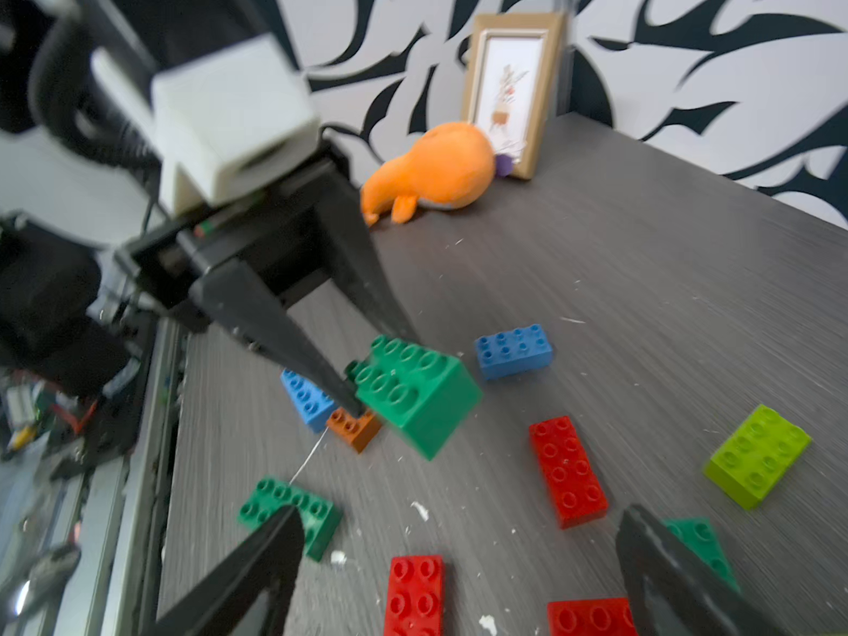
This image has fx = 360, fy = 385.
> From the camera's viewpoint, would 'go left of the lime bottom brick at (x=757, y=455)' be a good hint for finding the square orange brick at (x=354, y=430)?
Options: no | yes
yes
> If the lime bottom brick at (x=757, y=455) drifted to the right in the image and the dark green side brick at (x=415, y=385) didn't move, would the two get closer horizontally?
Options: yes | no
no
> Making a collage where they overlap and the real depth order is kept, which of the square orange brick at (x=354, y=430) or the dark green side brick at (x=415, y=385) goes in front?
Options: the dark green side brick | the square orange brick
the dark green side brick
